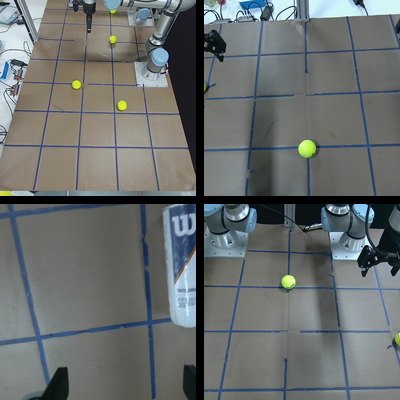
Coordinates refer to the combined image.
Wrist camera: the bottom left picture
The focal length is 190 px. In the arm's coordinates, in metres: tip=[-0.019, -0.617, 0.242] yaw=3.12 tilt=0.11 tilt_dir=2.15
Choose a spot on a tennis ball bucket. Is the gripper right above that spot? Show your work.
Tennis ball bucket: at (187, 265)
Spot straight below the gripper: (109, 309)
Gap right in the image: about 0.131 m
Gap up in the image: about 0.088 m
Image right, in the arm's axes = (cos(yaw), sin(yaw)) = (cos(3.12), sin(3.12)) = (-1.000, 0.022)
Image up, in the arm's axes = (-sin(yaw), cos(yaw)) = (-0.022, -1.000)
Move = gap right * image right + gap up * image up = 0.131 * (-1.000, 0.022) + 0.088 * (-0.022, -1.000) = (-0.133, -0.085) m
Target = tip + move = (-0.019, -0.617) + (-0.133, -0.085) = (-0.152, -0.702) m
Length of the move = sqrt((-0.133)^2 + (-0.085)^2) = 0.158 m
Lined up (within 0.02 m)? 0.158 >= 0.02, so no
